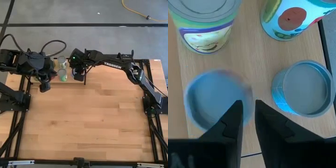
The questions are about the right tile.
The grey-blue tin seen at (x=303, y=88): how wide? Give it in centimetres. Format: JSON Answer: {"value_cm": 6.9}
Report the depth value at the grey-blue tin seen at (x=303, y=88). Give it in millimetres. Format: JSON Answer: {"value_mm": 169}
